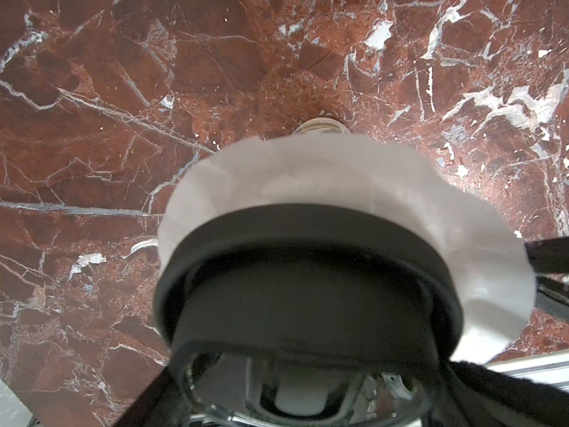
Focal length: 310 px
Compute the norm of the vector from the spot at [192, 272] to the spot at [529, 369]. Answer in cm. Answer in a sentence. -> The distance separating the spot at [192, 272] and the spot at [529, 369] is roughly 41.5 cm.
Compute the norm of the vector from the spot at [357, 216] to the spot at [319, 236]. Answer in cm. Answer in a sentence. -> The distance separating the spot at [357, 216] and the spot at [319, 236] is roughly 1.0 cm.
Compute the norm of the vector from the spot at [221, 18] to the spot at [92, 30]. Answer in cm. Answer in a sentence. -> The distance separating the spot at [221, 18] and the spot at [92, 30] is roughly 10.2 cm.
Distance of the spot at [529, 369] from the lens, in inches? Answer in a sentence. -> In this image, the depth of the spot at [529, 369] is roughly 13.3 in.
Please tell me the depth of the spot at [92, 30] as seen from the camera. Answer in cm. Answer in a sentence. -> The spot at [92, 30] appears at a camera distance of 23.8 cm.
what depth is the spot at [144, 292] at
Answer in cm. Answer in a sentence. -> The distance between the lens and the spot at [144, 292] is 34.6 cm.
